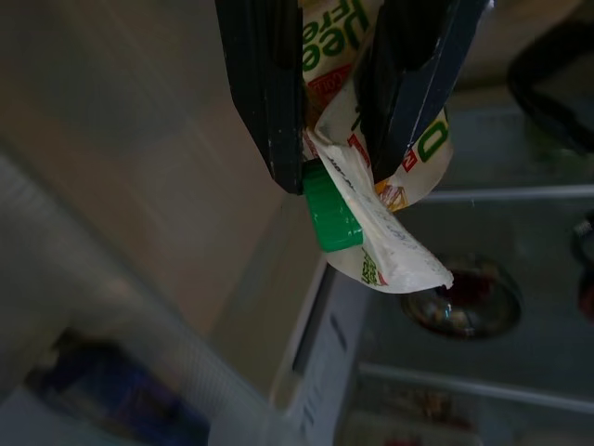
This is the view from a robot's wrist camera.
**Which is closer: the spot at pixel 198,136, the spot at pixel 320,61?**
The spot at pixel 320,61.

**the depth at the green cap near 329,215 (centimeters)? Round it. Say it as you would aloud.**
Nine centimetres.

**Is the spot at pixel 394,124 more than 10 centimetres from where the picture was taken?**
No.

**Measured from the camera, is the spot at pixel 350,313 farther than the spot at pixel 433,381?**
No.

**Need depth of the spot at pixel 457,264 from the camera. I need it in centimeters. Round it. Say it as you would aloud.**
Fifty-three centimetres.

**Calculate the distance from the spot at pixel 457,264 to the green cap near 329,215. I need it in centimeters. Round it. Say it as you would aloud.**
Forty-nine centimetres.

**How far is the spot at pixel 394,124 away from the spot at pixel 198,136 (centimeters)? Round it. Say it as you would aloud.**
Twenty-two centimetres.

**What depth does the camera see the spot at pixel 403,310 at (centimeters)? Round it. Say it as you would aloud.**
Fifty-seven centimetres.

